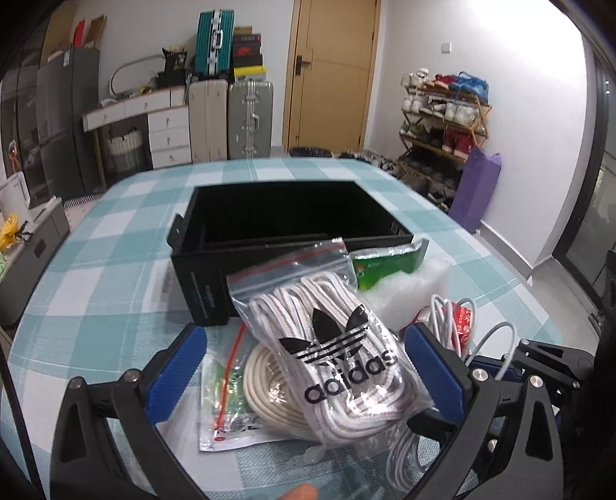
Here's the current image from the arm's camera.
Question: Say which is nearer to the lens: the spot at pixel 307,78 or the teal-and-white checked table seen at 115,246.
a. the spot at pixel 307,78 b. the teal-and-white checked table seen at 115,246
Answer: b. the teal-and-white checked table seen at 115,246

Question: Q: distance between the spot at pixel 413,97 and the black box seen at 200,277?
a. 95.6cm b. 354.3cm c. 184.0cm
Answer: c. 184.0cm

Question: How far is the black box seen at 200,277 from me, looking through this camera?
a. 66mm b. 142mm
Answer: b. 142mm

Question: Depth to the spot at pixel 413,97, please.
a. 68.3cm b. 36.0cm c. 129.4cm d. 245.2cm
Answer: c. 129.4cm

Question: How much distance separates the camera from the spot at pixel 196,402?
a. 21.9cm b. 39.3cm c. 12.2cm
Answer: c. 12.2cm

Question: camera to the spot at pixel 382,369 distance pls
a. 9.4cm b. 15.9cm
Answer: a. 9.4cm

